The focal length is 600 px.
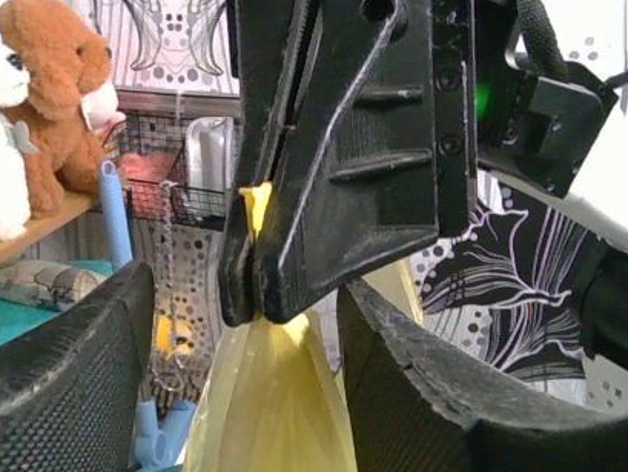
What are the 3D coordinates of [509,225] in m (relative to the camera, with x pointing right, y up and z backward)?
(0.264, 0.015, -0.845)

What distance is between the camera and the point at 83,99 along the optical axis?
0.652 meters

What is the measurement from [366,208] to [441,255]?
2.487 ft

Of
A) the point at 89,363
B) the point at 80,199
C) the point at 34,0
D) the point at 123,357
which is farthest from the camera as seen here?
the point at 80,199

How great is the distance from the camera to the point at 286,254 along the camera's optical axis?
12.1 cm

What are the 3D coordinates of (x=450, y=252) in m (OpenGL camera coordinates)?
(0.193, -0.024, -0.881)

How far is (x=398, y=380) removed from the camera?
0.290 feet

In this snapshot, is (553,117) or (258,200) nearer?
(258,200)

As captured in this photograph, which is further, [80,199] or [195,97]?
[195,97]

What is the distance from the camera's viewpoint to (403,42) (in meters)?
0.148

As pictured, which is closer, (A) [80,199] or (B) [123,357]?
(B) [123,357]

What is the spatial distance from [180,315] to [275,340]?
3.088 ft

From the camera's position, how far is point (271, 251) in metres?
0.120

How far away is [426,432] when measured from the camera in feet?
0.240

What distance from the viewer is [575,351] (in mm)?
888

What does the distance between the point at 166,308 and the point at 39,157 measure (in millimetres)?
492

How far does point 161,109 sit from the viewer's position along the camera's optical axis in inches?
34.53

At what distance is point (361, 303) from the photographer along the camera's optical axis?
0.395 feet

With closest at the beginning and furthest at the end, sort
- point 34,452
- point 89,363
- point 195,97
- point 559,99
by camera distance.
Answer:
point 34,452, point 89,363, point 559,99, point 195,97

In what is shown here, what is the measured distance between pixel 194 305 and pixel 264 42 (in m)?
0.914

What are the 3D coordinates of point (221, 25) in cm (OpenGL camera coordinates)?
(-13.1, 30.0, -83.4)

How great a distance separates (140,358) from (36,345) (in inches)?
1.59

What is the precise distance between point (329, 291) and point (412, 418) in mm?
57
